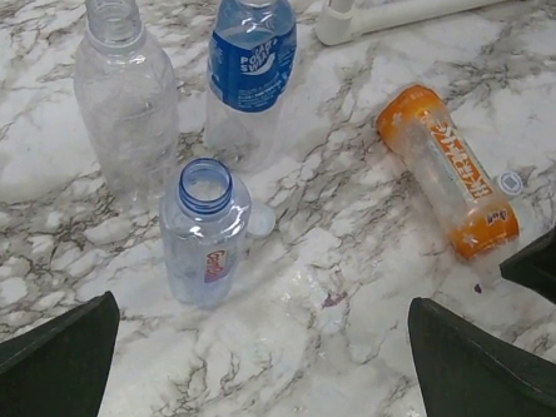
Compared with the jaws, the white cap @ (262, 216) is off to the left.
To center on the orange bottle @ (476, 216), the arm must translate right.
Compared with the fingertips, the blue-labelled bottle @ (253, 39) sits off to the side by 14 mm to the left.
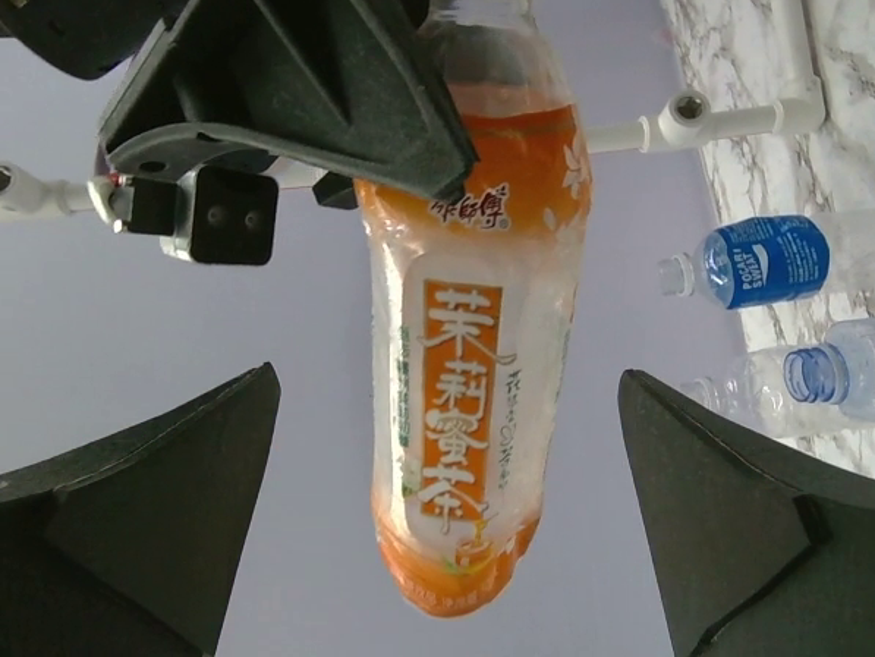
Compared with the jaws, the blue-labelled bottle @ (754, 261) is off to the right.
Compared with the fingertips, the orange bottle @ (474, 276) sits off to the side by 7 mm to the right.
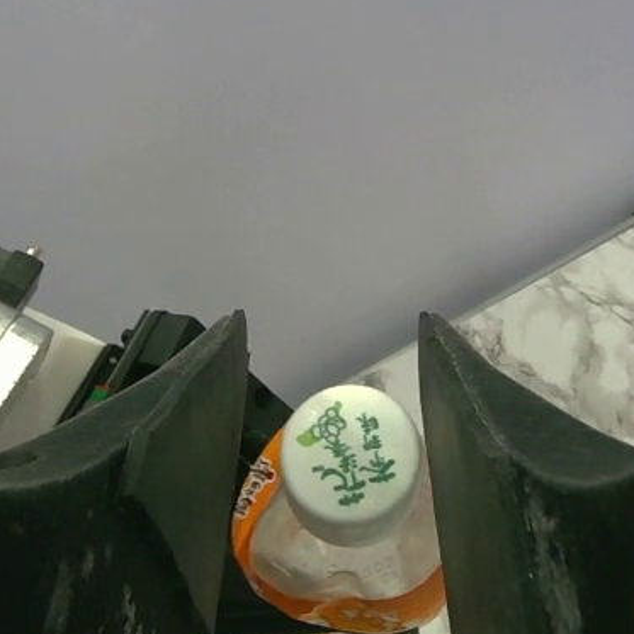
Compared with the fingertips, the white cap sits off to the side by 4 mm to the right.
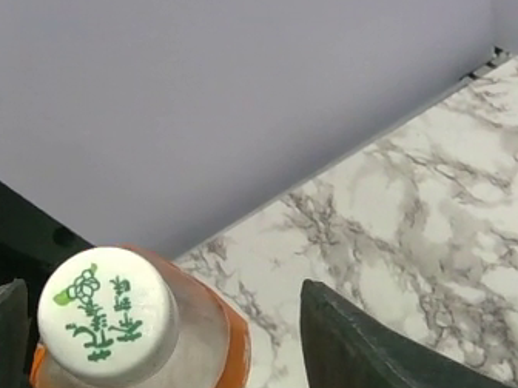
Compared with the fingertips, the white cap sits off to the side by 11 mm to the left.
